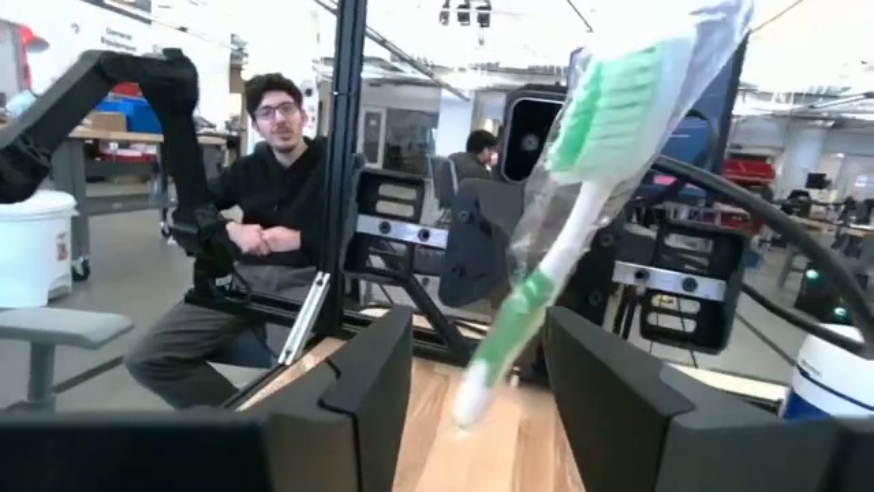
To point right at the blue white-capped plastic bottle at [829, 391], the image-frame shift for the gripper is down.
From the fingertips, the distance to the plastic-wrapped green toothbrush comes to 0.06 meters.
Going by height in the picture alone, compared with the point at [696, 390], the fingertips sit higher.
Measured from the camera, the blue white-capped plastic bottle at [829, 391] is 0.33 meters away.
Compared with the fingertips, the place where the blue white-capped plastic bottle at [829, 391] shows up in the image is lower.
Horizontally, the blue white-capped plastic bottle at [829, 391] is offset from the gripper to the right.
